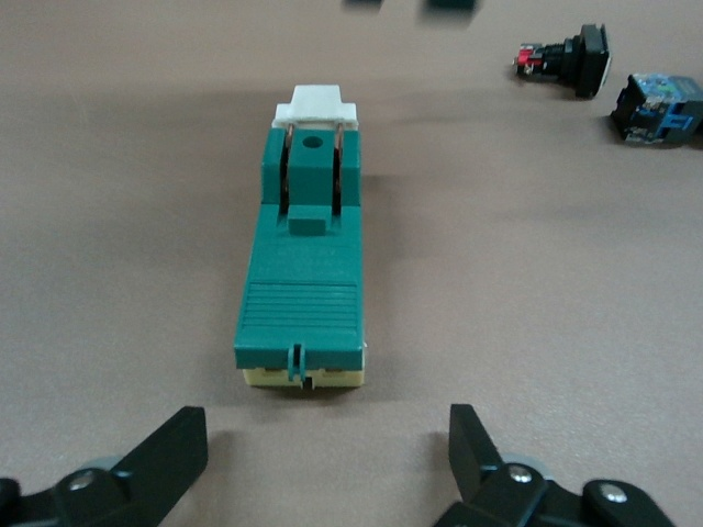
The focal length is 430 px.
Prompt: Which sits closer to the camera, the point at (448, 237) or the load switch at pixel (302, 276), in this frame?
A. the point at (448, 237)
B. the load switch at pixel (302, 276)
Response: B. the load switch at pixel (302, 276)

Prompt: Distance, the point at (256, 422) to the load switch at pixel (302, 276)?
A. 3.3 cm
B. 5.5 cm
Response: B. 5.5 cm

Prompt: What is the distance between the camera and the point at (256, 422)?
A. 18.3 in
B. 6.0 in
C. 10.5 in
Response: B. 6.0 in

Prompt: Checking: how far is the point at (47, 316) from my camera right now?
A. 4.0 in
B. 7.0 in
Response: B. 7.0 in

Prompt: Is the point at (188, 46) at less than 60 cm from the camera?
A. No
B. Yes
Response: B. Yes

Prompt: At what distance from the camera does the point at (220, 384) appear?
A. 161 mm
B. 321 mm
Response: A. 161 mm

